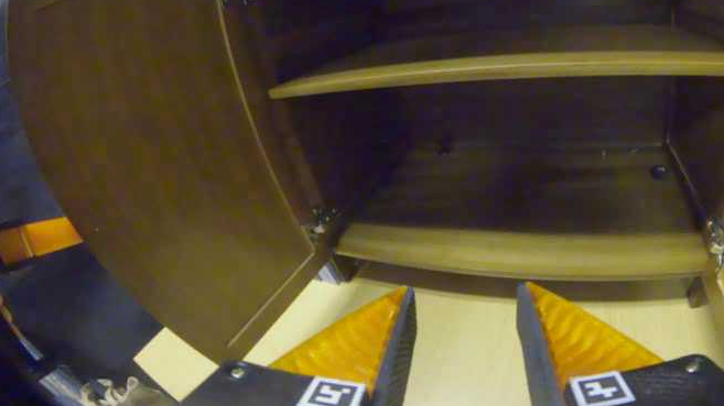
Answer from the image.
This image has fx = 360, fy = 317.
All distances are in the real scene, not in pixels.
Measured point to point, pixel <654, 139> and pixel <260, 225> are 0.660 m apart.
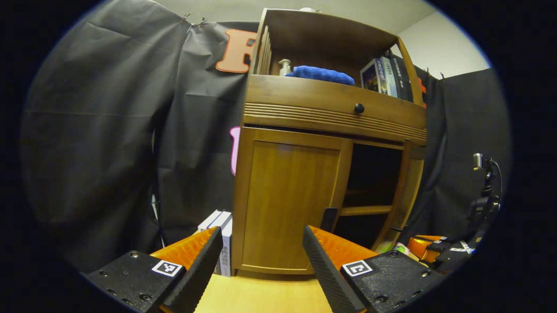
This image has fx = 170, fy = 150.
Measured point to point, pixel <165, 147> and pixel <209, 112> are 0.267 m apart.
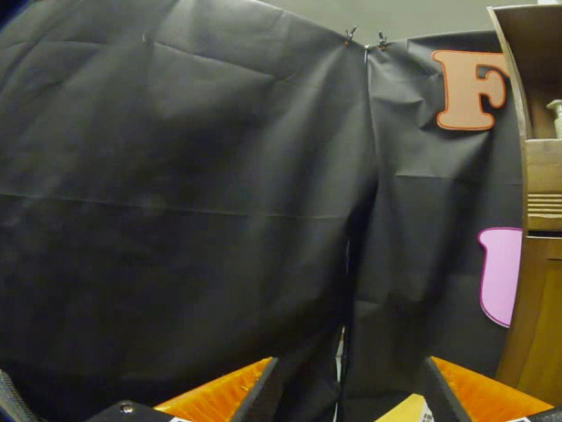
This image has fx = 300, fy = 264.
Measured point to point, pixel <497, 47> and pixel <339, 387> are 1.359 m apart.
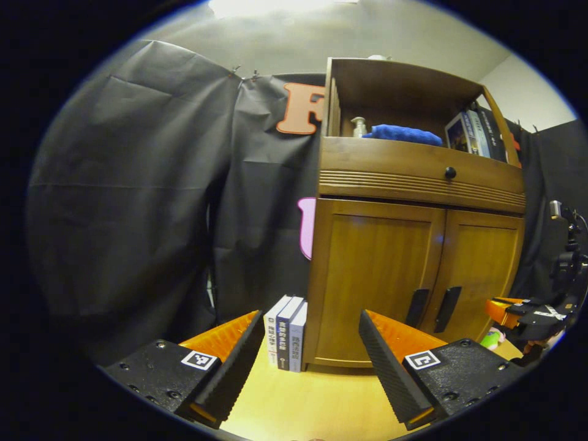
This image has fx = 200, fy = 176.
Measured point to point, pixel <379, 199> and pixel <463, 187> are 0.201 m apart.
